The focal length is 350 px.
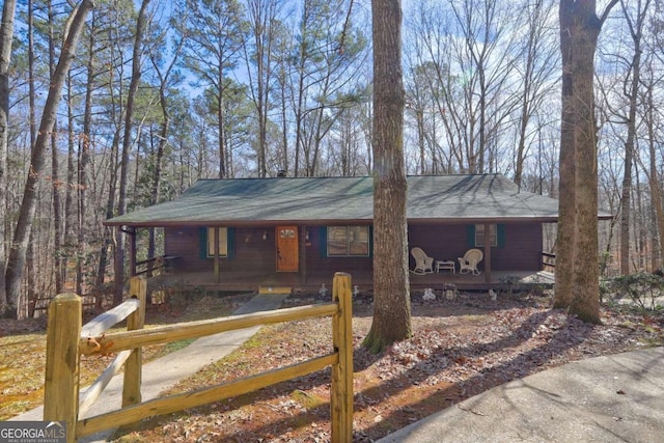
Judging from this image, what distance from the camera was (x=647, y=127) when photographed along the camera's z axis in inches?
406

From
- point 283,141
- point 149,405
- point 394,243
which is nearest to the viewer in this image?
point 149,405

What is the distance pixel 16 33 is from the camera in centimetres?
1226

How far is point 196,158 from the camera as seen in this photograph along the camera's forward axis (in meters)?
22.8

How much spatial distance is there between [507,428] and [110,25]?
1716 centimetres

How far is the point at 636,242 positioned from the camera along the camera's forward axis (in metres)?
21.6

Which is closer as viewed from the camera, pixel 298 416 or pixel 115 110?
pixel 298 416

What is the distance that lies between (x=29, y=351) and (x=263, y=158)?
1415cm

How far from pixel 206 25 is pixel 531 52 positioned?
16.0 meters

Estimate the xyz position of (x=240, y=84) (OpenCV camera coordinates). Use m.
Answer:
(-4.93, -7.35, 18.62)

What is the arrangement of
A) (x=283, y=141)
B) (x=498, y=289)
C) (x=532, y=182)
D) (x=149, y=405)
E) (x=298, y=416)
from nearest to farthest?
(x=149, y=405) < (x=298, y=416) < (x=498, y=289) < (x=283, y=141) < (x=532, y=182)

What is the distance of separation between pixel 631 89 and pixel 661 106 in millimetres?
2011

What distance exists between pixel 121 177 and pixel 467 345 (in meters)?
11.6

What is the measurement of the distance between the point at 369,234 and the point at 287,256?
280 cm

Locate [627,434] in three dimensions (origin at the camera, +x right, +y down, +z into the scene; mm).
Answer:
(2236, 1611, 2629)

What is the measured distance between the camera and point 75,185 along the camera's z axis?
9.95 metres

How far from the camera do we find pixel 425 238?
1111 centimetres

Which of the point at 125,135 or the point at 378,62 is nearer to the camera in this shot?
the point at 378,62

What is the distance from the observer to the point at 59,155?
52.6 ft

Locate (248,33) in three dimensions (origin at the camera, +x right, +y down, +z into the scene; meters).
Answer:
(-4.37, -9.82, 18.14)

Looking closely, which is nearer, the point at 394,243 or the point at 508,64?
the point at 394,243

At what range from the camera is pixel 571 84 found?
6156 millimetres

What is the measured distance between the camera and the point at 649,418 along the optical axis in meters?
2.84
